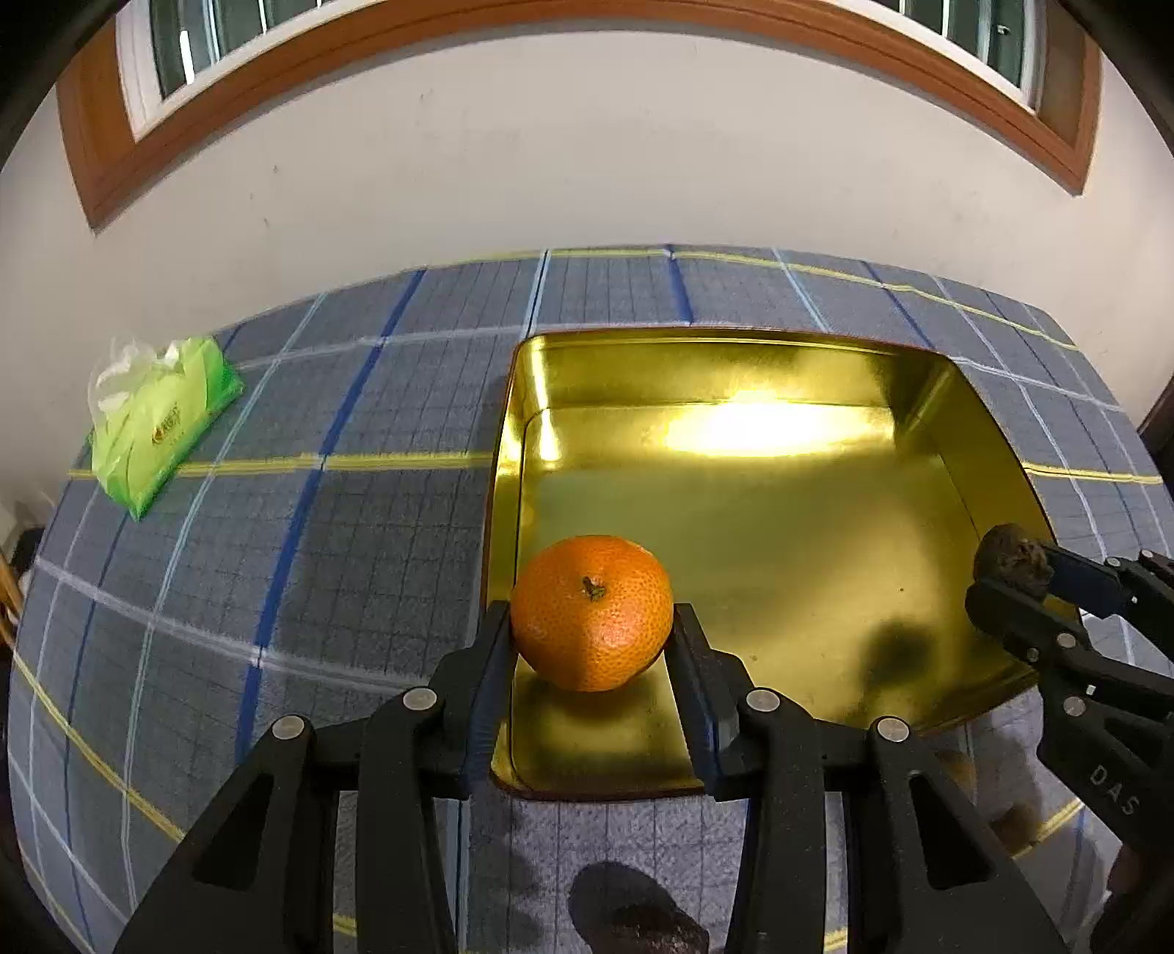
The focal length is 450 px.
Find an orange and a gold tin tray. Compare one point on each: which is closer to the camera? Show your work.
Orange: at (593, 601), depth ≈ 10.0 cm
Gold tin tray: at (813, 488), depth ≈ 19.8 cm
Compare the depths: 10.0 < 19.8
Closer to the camera: orange
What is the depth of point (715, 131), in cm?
34.7
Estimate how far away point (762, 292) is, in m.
0.30
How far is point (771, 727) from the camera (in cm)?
6.7
